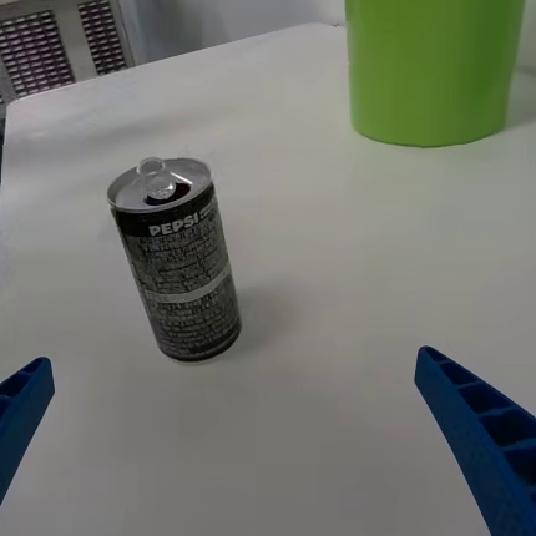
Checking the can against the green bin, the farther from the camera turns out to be the green bin.
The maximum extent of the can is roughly 11.2 cm.
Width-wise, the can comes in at 5.0 cm.
